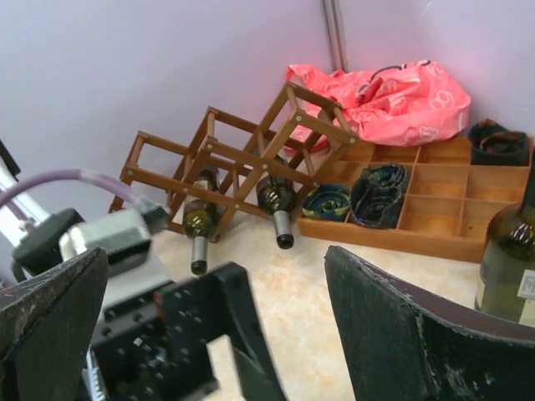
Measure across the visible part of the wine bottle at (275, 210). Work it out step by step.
Real span: about 5.6 cm
Edge pixels: (262, 210), (292, 210)
Apparent span = 292 - 262 = 30 px
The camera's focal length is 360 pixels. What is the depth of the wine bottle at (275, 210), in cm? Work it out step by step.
Depth = focal length * real span / apparent span = 360 * 5.6 / 30 = 67.2 cm
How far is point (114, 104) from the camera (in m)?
0.78
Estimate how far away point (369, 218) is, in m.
0.61
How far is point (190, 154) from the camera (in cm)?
74.9
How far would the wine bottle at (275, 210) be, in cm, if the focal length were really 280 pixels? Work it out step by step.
Depth = focal length * real span / apparent span = 280 * 5.6 / 30 = 52.3 cm
